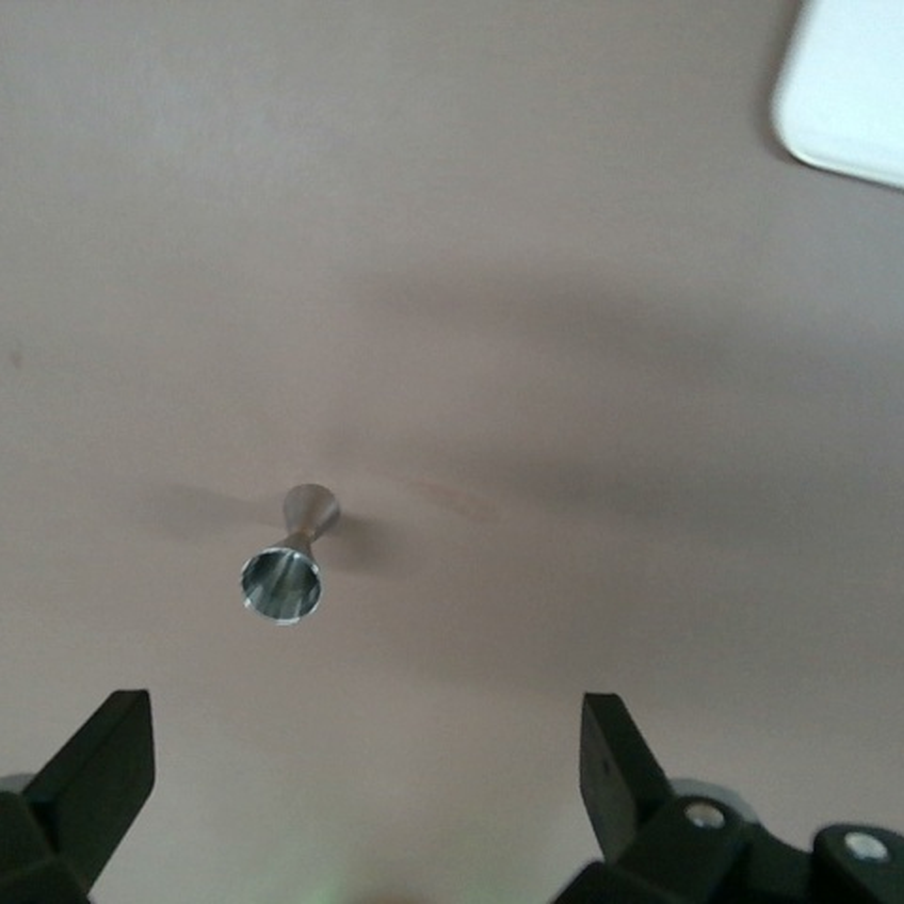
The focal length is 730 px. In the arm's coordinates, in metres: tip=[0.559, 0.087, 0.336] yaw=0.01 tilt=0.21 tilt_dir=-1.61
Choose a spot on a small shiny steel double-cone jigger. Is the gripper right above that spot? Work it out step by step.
Small shiny steel double-cone jigger: pixel (287, 565)
Spot straight below the gripper: (401, 402)
Error right in the picture ~ -0.067 m
Error up in the picture ~ -0.076 m
Picture right, in the arm's axes = (cos(yaw), sin(yaw)) = (cos(0.01), sin(0.01)) = (1.000, 0.010)
Picture up, in the arm's axes = (-sin(yaw), cos(yaw)) = (-0.010, 1.000)
Move = error right * picture right + error up * picture up = -0.067 * (1.000, 0.010) + (-0.076) * (-0.010, 1.000) = (-0.066, -0.077) m
Target = tip + move = (0.559, 0.087) + (-0.066, -0.077) = (0.493, 0.010) m
Length of the move = sqrt((-0.066)**2 + (-0.077)**2) = 0.101 m
Lined up (within 0.02 m)? 0.101 >= 0.02, so no
